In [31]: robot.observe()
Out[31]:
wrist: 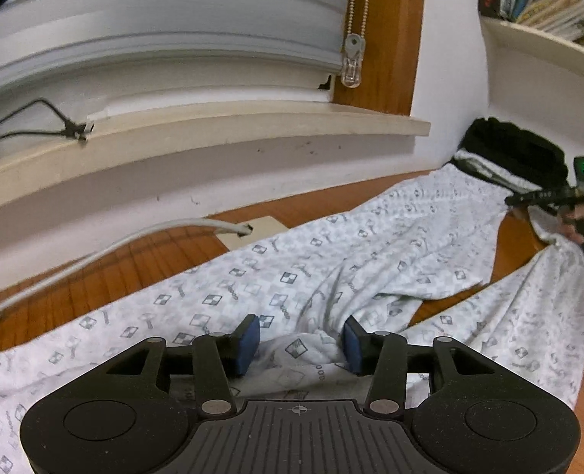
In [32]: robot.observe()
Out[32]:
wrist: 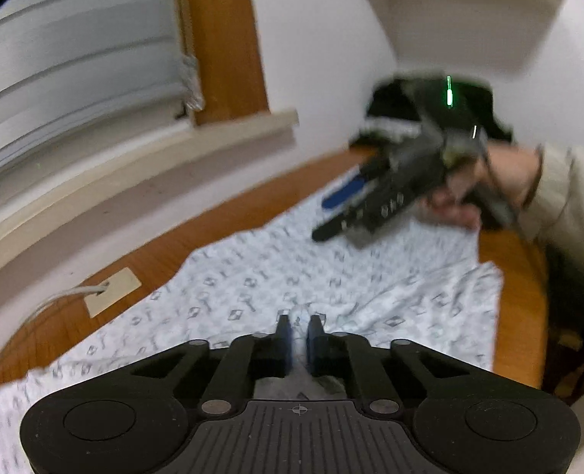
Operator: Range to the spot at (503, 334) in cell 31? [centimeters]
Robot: It's roughly 15.4 cm from the lens.
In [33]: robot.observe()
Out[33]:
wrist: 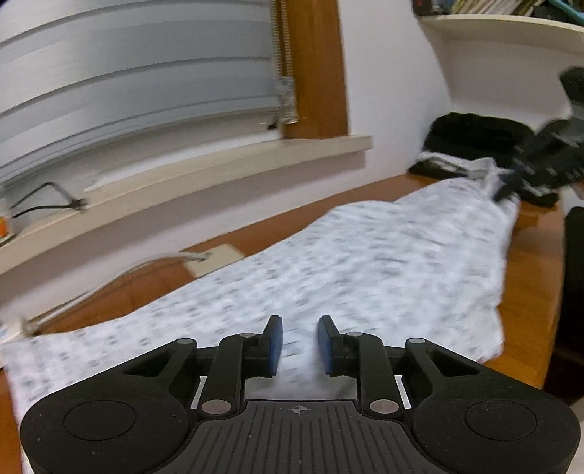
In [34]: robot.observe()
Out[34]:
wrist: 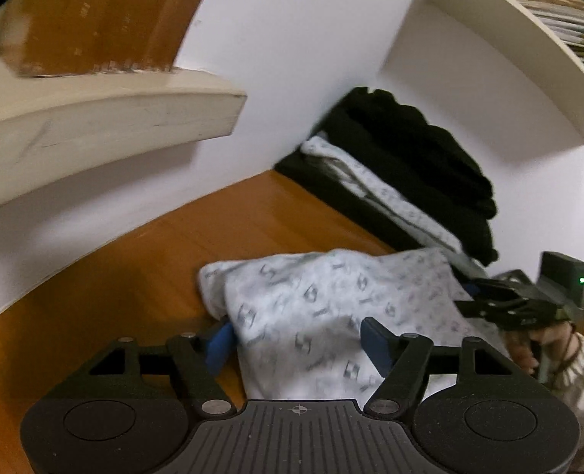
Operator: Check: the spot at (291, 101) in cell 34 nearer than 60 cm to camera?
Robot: Yes.
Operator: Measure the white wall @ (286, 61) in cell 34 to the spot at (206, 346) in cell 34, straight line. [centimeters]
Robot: Estimated: 22.8 cm.
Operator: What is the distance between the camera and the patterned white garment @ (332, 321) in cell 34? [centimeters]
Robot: The camera is 14.7 cm from the patterned white garment @ (332, 321) in cell 34.
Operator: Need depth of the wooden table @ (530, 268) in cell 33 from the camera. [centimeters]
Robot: I'd estimate 26.2 cm.
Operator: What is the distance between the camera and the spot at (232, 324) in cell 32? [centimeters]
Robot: Looks like 19.4 cm.
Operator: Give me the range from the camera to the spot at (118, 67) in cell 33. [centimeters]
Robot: The camera is 30.1 cm from the spot at (118, 67) in cell 33.
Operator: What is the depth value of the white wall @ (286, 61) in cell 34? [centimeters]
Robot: About 21.8 cm.
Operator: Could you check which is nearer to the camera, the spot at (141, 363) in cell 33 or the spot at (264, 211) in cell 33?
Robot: The spot at (141, 363) in cell 33, I think.
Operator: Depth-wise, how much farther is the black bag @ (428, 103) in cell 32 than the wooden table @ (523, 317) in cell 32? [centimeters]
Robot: About 3.7 cm.
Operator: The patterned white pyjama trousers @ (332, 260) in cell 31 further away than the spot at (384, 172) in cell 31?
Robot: No.
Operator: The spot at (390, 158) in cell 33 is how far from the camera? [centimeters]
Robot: Somewhere near 63.6 cm.
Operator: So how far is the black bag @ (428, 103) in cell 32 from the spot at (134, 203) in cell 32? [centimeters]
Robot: That's roughly 34.1 cm.
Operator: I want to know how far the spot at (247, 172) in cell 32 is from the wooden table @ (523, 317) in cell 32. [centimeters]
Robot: Roughly 41.7 cm in a straight line.
